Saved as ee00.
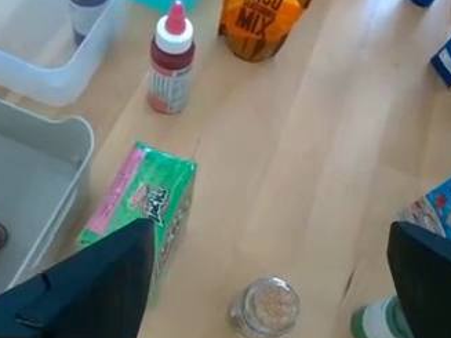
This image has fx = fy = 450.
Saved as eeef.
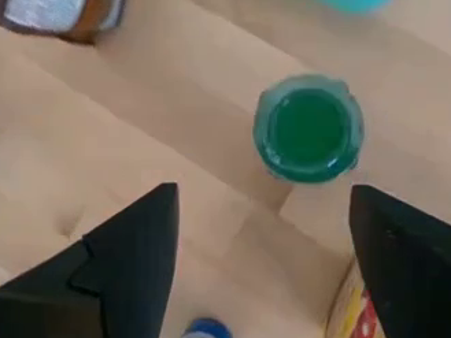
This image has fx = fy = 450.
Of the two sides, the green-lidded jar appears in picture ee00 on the right.
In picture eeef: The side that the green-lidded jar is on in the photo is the right.
